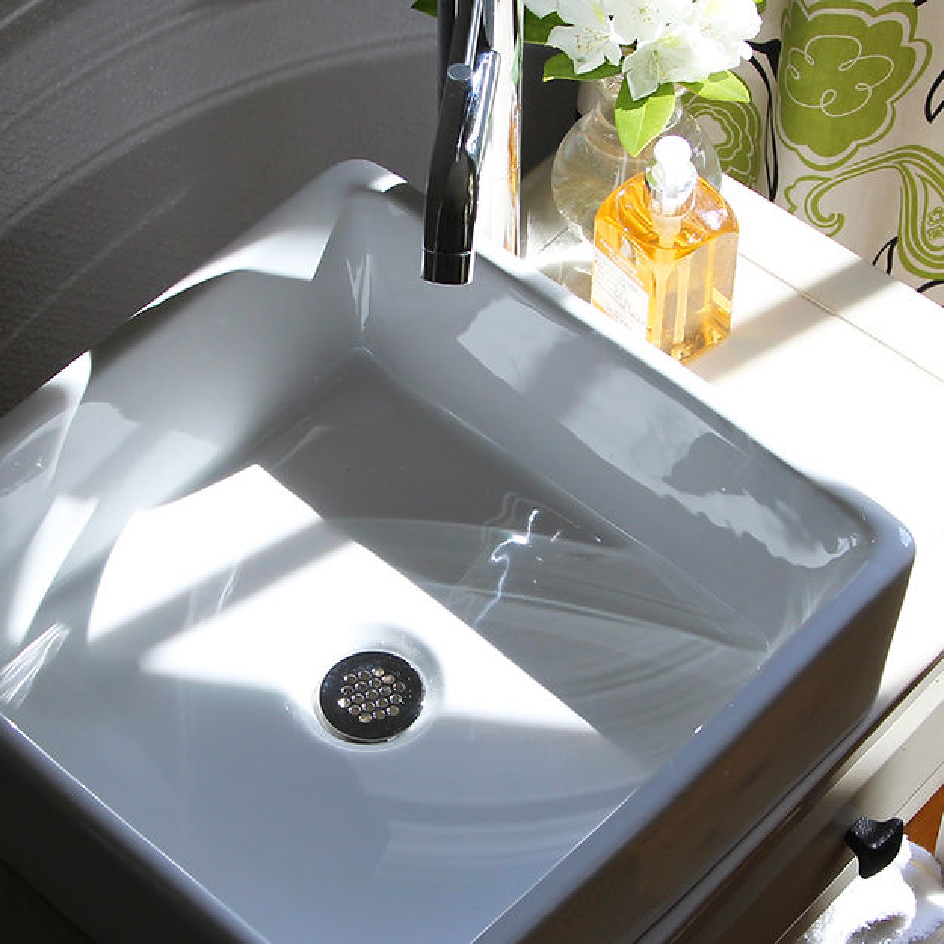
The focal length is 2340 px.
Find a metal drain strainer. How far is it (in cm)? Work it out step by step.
Pixel: (372, 697)
Opposite edges: (320, 706), (423, 687)
Apparent size = √((423 - 320)² + (706 - 687)²) = 105 px
Actual size ≈ 6.3 cm
Distance from the camera = focal length · actual size / apparent size = 2340 · 6.3 / 105 = 140.4 cm
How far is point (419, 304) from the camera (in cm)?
150.4
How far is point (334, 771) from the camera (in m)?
1.376
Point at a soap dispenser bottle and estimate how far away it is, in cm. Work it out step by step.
Pixel: (666, 254)
Opposite edges: (657, 142), (678, 360)
Apparent size = √((678 - 657)² + (360 - 142)²) = 219 px
Actual size ≈ 14.1 cm
Distance from the camera = focal length · actual size / apparent size = 2340 · 14.1 / 219 = 150.7 cm
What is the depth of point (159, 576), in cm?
144.1
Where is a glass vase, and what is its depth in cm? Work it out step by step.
Pixel: (610, 159)
Opposite edges: (552, 183), (697, 121)
Apparent size = √((697 - 552)² + (183 - 121)²) = 158 px
Actual size ≈ 10.7 cm
Distance from the camera = focal length · actual size / apparent size = 2340 · 10.7 / 158 = 158.5 cm
